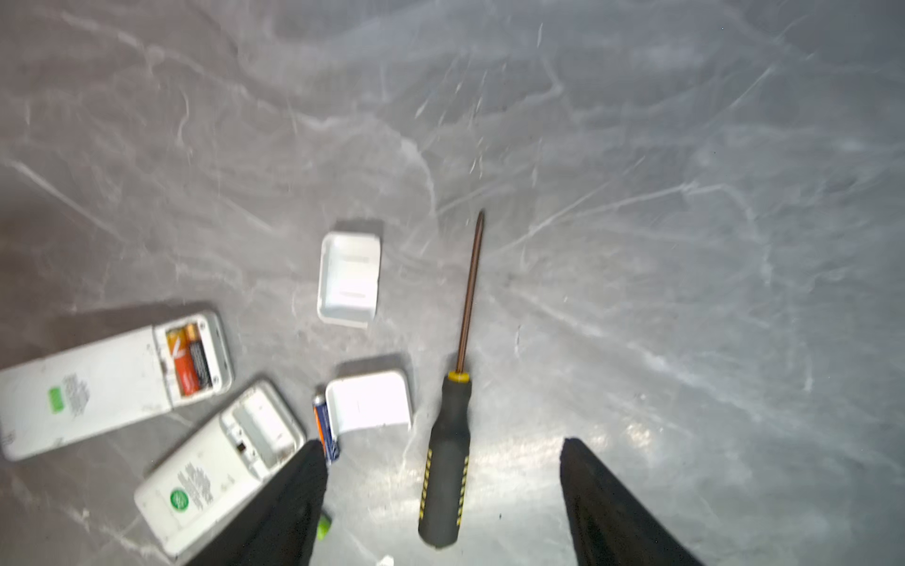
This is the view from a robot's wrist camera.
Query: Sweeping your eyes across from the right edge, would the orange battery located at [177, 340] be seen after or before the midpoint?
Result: After
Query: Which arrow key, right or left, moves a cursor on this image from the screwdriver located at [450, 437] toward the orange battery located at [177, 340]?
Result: Left
